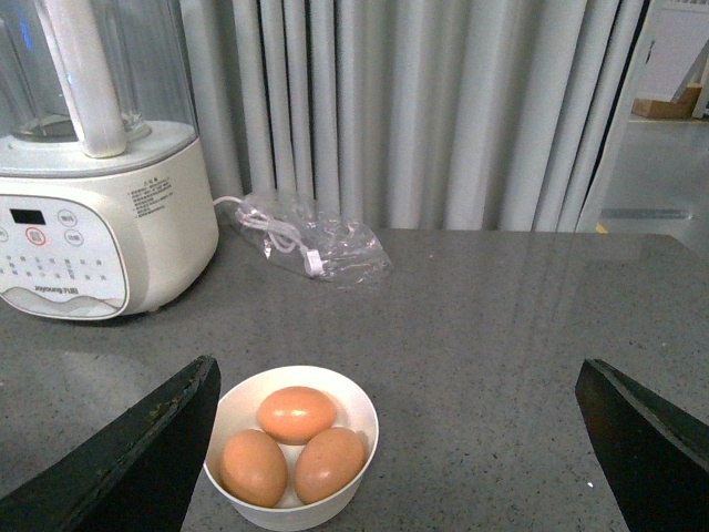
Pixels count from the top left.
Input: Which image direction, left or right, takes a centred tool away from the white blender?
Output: right
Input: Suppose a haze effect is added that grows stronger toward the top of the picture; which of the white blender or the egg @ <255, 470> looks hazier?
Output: the white blender
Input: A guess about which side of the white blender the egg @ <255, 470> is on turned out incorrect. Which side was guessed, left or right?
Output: left
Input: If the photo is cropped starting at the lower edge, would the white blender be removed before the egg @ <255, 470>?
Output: no
